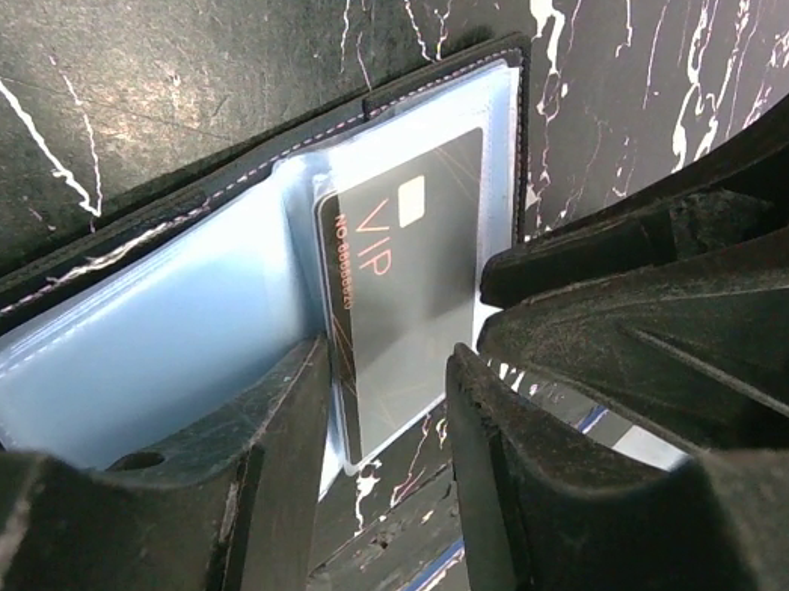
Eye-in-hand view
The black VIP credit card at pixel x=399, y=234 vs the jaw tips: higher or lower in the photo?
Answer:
The black VIP credit card at pixel x=399, y=234 is higher in the photo.
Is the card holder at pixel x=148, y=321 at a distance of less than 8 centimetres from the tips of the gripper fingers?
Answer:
Yes
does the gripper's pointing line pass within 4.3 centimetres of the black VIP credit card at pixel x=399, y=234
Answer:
Yes
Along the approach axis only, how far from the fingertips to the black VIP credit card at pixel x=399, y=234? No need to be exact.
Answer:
2 centimetres along the approach axis.
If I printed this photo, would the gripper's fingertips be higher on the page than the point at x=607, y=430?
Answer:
Yes.
